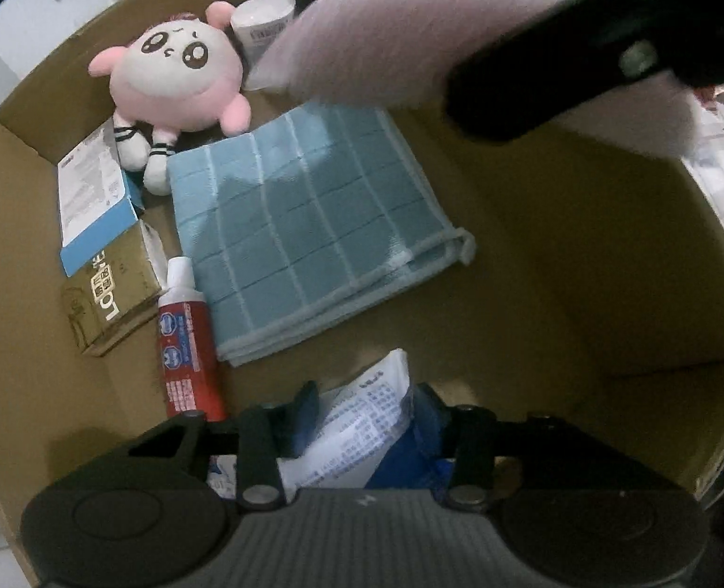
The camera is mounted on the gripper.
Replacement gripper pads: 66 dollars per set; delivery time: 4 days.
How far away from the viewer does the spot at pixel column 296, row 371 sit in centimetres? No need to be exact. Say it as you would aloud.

Eighteen centimetres

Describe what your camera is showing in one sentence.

I'm looking down into a cardboard box holding a plush toy, a folded cloth, a tube, two small boxes and a blue and white packet, with my black gripper at the bottom of the view.

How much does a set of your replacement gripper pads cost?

A set of replacement gripper pads costs 66 dollars.

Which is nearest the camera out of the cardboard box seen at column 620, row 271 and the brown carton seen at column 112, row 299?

The cardboard box

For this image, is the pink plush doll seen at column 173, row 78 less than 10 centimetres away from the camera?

Nope

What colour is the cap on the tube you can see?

White

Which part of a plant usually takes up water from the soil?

The roots

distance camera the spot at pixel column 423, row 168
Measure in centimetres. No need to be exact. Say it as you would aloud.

Twenty-one centimetres

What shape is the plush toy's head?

The plush toy's head is rounded.

